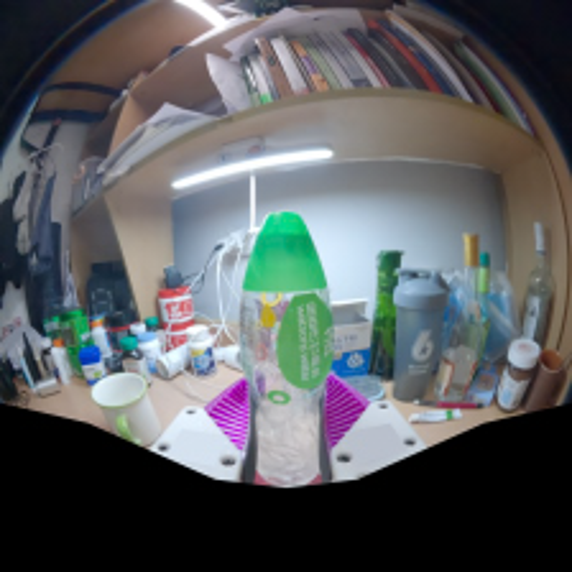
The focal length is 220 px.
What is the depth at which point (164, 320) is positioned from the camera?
0.539 m

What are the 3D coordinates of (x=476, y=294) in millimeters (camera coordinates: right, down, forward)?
(291, 15, 246)

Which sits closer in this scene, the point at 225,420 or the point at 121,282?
the point at 225,420

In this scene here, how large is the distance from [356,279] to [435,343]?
338 millimetres

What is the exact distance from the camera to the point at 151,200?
52.5 centimetres

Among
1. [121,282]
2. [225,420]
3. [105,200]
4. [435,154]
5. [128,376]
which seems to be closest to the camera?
[225,420]

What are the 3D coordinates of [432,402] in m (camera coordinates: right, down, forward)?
(0.243, 0.194, 0.269)

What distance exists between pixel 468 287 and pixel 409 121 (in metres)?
0.263

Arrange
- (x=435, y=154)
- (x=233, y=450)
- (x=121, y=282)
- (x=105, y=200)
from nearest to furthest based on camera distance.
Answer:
(x=233, y=450) < (x=435, y=154) < (x=105, y=200) < (x=121, y=282)

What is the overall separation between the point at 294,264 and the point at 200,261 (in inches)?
28.37

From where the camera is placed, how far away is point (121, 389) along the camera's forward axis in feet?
0.825

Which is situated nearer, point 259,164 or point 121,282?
point 259,164

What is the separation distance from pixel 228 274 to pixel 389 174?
0.562 meters

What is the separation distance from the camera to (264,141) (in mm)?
306

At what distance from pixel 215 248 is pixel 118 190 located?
0.320 m

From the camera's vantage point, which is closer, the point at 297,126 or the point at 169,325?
the point at 297,126

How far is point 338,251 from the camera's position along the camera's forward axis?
0.597m

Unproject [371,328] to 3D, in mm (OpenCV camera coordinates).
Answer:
(152, 77, 372)

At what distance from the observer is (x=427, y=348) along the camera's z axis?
27.6 cm

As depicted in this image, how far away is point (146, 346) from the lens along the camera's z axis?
0.417m

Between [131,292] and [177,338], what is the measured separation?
0.596 ft

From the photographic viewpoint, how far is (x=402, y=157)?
0.367m

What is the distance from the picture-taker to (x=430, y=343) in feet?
0.898
